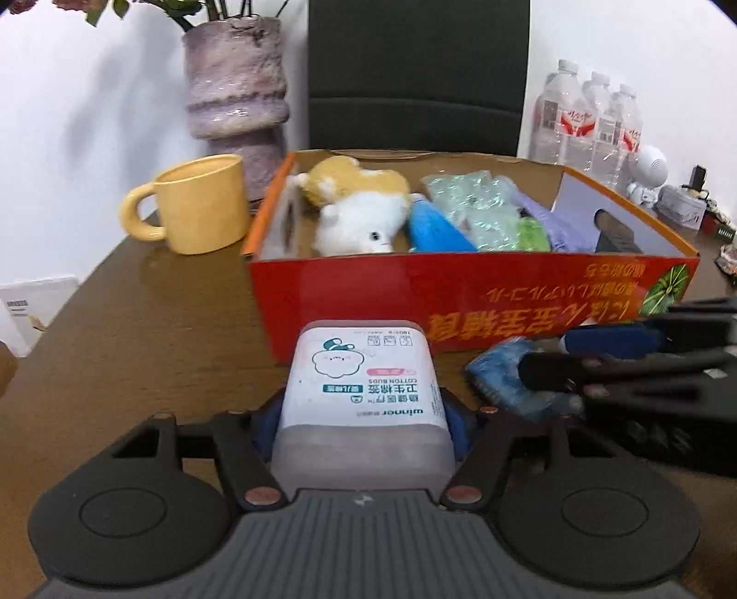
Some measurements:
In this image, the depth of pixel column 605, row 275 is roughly 170 mm.
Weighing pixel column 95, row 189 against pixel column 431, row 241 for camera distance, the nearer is pixel column 431, row 241.
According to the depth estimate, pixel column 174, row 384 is 177 mm from the camera.
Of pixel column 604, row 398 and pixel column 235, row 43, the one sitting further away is pixel column 235, row 43.
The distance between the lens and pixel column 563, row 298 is 178 mm.
